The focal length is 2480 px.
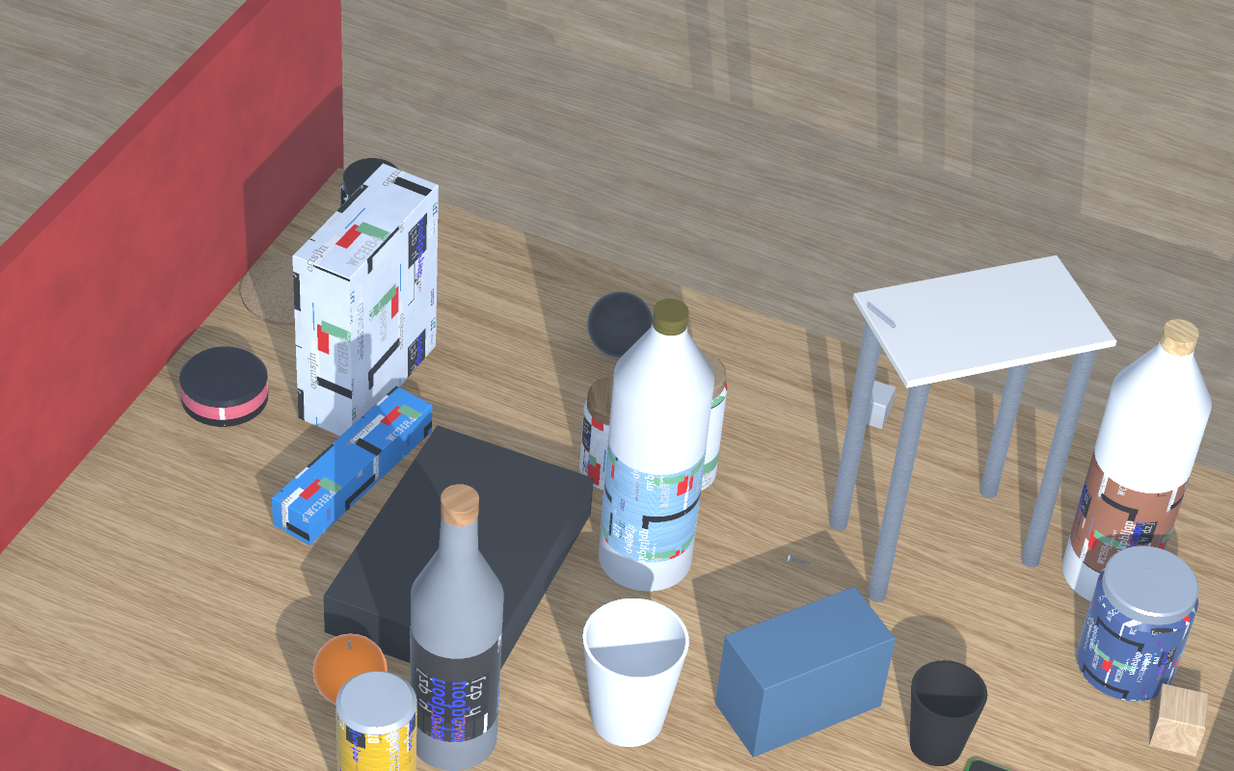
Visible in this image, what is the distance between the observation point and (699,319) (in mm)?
2561

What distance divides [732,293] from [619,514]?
1369 mm

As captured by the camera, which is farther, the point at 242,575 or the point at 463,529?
the point at 242,575

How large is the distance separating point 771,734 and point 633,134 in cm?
181.3

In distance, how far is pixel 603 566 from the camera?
2.302 m

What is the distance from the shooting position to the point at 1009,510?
2392mm

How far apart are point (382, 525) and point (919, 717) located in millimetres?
515

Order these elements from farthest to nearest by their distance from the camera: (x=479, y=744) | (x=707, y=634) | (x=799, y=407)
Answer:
(x=799, y=407)
(x=707, y=634)
(x=479, y=744)

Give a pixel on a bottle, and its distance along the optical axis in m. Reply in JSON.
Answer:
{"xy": [1140, 457], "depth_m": 2.176}

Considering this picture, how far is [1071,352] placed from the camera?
6.997ft

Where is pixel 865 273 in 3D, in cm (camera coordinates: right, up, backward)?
(36.3, 16.4, -362.0)

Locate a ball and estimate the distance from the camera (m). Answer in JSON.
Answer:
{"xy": [618, 322], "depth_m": 2.464}

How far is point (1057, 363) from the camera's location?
3.505m

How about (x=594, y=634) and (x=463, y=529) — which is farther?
(x=594, y=634)

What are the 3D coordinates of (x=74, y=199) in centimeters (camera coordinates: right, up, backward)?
(-47.7, 16.3, -218.0)

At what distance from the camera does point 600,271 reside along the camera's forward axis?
8.548ft

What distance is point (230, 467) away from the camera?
2.368 meters

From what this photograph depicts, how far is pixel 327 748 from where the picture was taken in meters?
2.136

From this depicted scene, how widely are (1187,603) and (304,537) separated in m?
0.800
